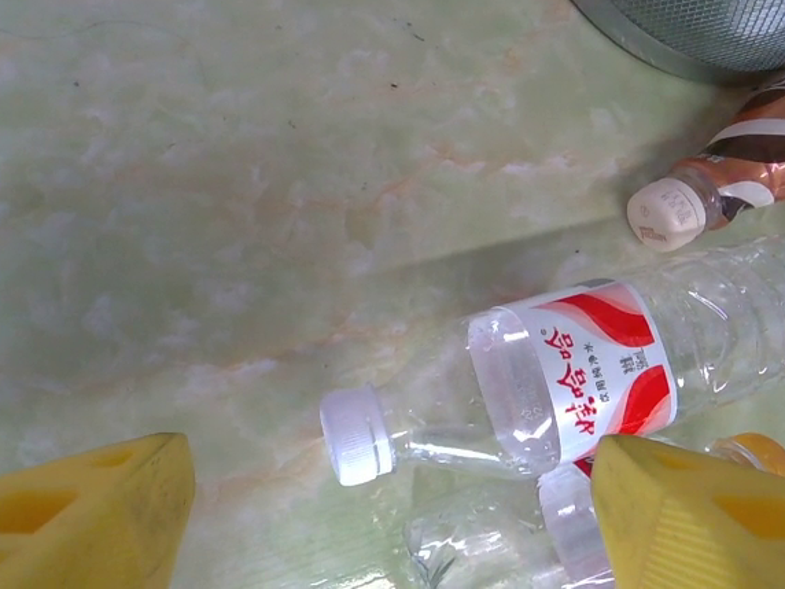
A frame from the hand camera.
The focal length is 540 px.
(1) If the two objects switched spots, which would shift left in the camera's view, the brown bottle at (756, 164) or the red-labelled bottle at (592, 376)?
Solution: the brown bottle
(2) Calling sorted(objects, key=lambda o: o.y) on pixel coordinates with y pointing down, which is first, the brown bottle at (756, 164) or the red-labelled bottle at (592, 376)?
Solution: the brown bottle
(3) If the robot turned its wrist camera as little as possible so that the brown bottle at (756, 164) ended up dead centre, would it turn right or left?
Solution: right
